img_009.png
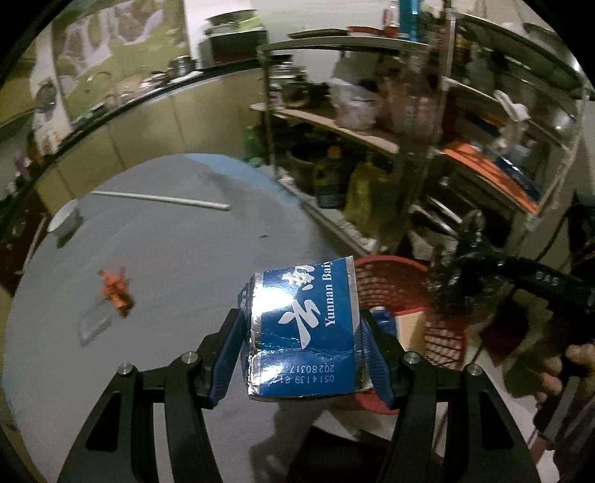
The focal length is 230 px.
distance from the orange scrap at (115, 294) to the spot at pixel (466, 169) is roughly 27.7 in
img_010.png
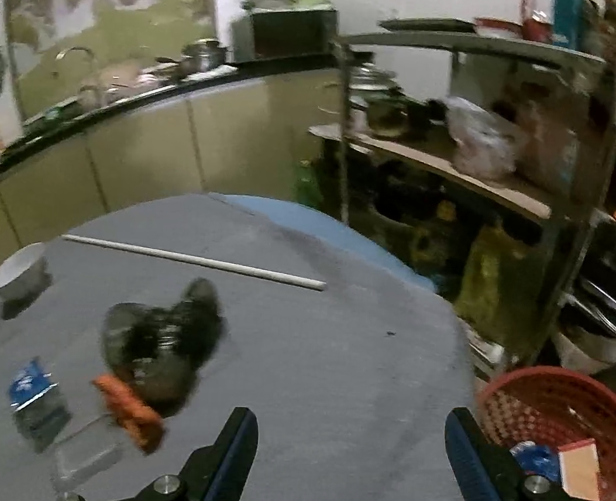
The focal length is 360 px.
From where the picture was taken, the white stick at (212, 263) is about 17.4 in away.
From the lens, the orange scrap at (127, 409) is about 9.5 in away.
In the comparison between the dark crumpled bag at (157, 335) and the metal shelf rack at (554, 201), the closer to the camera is the dark crumpled bag.
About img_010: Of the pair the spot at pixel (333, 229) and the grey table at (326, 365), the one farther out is the spot at pixel (333, 229).
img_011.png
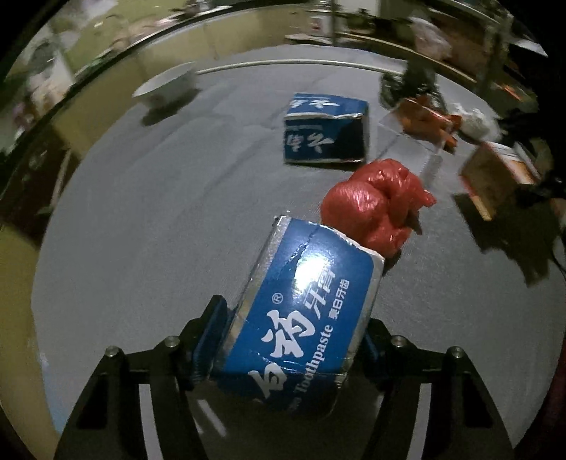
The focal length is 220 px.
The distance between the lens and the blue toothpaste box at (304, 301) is 3.4 in.
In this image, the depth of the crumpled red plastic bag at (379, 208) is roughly 4.0 in.
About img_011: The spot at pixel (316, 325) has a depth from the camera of 3.2 in.
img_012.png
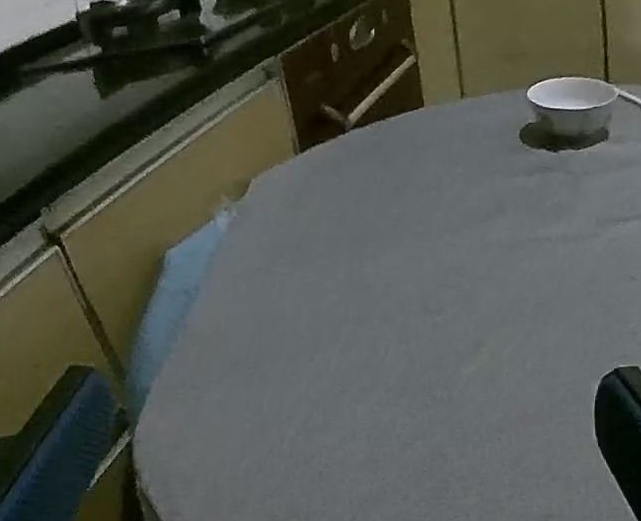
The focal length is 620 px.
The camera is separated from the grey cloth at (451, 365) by 17.7 in.
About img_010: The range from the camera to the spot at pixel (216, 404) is 10.7 in.
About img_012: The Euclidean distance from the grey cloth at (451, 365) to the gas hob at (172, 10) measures 30.5 in.
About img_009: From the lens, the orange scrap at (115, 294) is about 9.3 in away.
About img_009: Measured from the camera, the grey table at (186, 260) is 11.8 in away.
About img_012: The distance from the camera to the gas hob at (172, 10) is 36.9 in.
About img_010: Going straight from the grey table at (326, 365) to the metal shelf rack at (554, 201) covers 18.9 in.
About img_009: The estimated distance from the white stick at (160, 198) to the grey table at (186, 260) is 7.9 in.
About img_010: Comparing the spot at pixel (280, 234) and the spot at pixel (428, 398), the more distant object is the spot at pixel (280, 234).
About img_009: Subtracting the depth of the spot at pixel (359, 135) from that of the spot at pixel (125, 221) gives -8.2 in.
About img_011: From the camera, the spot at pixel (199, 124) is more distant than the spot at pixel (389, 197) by 4.7 in.
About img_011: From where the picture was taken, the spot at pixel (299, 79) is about 10.2 in away.
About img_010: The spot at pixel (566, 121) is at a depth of 19.8 in.
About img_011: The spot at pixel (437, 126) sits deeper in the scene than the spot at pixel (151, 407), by 2.4 in.
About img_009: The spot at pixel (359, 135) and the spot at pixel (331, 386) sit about 25.8 in from each other.
